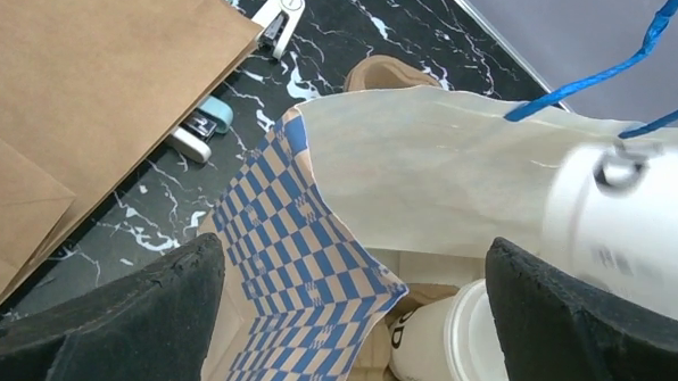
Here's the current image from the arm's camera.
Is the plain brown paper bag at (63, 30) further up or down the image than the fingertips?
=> up
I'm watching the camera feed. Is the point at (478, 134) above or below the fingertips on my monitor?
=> above
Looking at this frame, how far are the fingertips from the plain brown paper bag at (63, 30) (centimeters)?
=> 33.6
